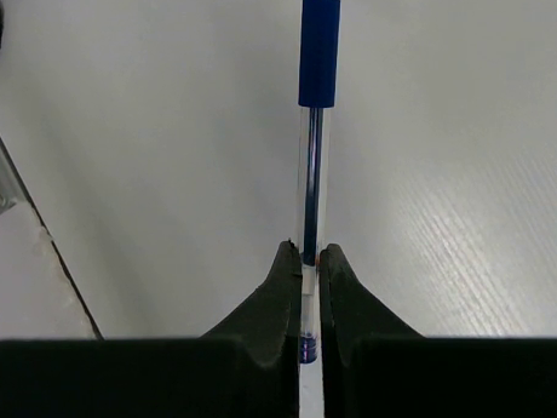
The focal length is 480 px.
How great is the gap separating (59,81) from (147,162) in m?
0.10

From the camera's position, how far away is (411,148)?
0.33 meters

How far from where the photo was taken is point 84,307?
0.39 meters

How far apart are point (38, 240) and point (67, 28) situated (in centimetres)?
17.0

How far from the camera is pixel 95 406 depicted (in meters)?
0.03

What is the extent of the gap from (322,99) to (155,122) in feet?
0.87

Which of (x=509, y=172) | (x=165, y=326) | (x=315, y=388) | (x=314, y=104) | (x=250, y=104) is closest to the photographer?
(x=315, y=388)

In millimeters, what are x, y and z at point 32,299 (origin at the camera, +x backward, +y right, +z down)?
(-399, -195, 72)

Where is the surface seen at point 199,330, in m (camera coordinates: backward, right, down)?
(-0.373, -0.059, 0.091)

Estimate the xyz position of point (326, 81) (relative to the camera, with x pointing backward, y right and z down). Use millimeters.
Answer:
(-129, 13, -35)

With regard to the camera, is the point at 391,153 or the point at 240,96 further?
the point at 240,96

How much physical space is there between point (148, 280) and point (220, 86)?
0.16m

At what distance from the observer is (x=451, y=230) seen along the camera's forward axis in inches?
12.91

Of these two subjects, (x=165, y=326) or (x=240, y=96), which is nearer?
(x=240, y=96)

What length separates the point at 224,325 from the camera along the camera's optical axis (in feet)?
0.29

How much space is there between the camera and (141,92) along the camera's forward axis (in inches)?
14.69

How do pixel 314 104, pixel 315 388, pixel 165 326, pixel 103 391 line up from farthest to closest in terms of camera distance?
pixel 165 326 > pixel 314 104 > pixel 315 388 > pixel 103 391

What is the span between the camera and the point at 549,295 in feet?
1.03

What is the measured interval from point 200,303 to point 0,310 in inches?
6.58

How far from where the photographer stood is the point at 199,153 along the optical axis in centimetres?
36.6

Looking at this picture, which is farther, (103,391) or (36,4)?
(36,4)

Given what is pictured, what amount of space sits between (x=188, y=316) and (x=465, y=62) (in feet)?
0.91

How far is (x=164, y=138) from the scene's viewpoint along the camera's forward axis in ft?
1.22
